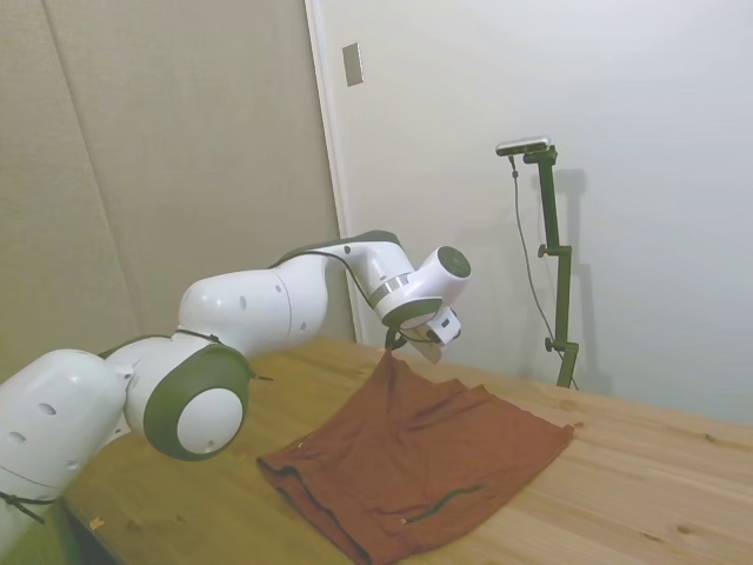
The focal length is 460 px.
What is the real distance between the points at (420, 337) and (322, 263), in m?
0.341
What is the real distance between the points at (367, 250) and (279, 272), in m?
0.217
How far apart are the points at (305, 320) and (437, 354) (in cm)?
41.5
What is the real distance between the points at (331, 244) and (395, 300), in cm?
13.7
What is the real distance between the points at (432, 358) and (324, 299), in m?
0.406
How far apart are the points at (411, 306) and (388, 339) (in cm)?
28.7
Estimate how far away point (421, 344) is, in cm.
93.5
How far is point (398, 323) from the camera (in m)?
0.757
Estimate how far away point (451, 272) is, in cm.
75.7
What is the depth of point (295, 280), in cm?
57.9
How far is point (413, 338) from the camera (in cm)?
94.3
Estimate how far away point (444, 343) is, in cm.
87.0
